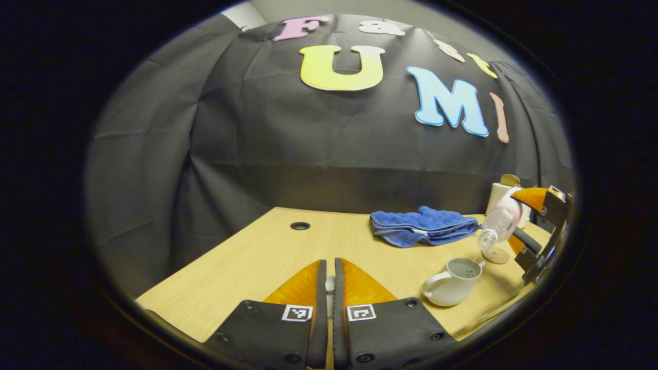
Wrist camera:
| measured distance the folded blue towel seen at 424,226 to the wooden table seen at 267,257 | 40 cm |
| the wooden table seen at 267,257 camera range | 28 cm |
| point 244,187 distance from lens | 61 cm |
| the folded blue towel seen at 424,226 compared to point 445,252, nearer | Point 445,252 |
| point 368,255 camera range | 33 cm |
